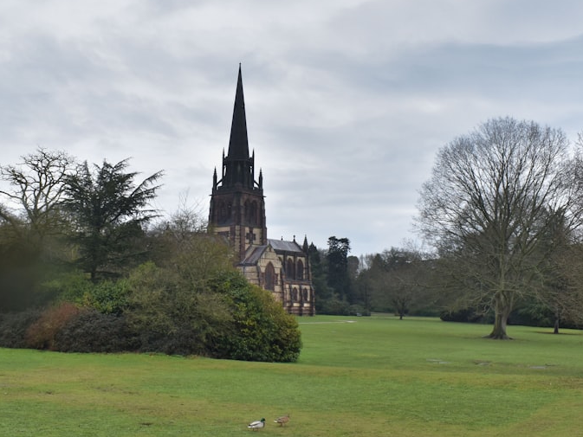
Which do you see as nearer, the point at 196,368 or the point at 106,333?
the point at 196,368

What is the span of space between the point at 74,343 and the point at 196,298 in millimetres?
4694

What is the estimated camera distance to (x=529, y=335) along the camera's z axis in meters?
54.4

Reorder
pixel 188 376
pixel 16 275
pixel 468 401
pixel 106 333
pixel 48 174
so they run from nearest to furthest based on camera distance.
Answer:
pixel 468 401, pixel 188 376, pixel 106 333, pixel 16 275, pixel 48 174

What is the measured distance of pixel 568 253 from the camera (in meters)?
28.6

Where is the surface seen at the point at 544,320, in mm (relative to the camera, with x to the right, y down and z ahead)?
(24697, 10000, 70169)

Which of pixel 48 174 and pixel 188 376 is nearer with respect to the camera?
pixel 188 376

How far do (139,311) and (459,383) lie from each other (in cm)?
1219

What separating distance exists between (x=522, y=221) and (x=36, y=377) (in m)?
36.9

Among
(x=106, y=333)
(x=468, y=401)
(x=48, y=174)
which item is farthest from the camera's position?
(x=48, y=174)

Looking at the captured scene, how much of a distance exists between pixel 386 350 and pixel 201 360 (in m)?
12.3

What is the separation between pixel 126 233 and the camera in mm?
32419

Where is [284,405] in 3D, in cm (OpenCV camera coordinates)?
(-14, 364, 1367)

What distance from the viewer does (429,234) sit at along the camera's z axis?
5052 cm

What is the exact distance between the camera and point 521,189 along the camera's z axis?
4637 cm

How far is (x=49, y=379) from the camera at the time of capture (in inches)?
642

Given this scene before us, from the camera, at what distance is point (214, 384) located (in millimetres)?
16360

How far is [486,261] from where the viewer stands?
4806cm

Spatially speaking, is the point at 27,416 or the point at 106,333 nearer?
the point at 27,416

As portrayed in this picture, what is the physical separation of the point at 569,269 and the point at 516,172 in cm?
2180

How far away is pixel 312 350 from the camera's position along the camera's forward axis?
103ft

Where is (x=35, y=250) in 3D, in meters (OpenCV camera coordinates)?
(-11.35, 1.43, 30.41)

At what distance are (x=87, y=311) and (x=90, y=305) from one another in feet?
3.46
